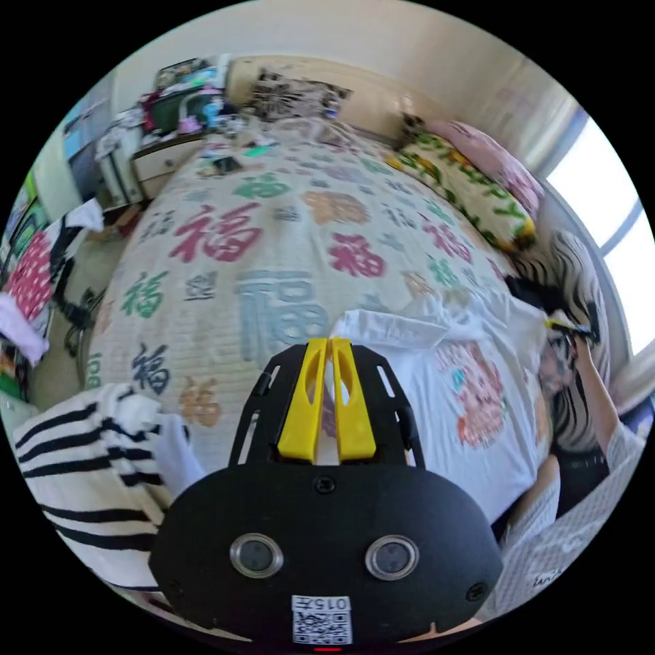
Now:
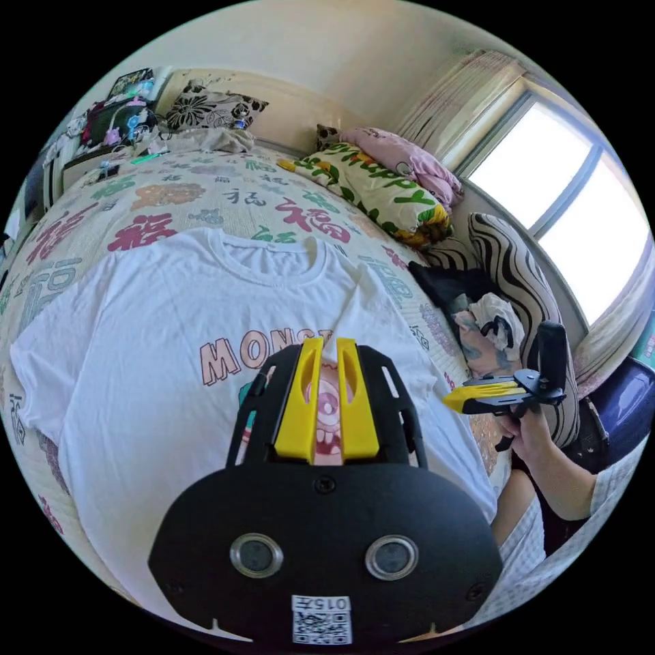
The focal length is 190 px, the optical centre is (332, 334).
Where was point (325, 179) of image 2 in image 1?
[430, 180]
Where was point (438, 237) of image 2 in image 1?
[525, 244]
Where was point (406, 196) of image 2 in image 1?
[503, 208]
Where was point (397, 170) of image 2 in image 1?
[492, 177]
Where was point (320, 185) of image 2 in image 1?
[428, 188]
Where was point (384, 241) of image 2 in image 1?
[486, 252]
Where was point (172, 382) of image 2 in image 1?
[427, 369]
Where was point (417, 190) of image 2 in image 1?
[511, 201]
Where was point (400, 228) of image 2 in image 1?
[498, 238]
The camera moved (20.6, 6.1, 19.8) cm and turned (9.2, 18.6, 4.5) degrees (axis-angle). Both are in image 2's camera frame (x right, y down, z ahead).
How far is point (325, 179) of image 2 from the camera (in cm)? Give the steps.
Match in image 1: (430, 180)
Lens distortion: too large to triangulate
Depth by eye ≈ 71.4 cm
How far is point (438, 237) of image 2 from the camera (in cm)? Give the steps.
Match in image 1: (525, 244)
Lens distortion: too large to triangulate
Depth by eye ≈ 80.1 cm
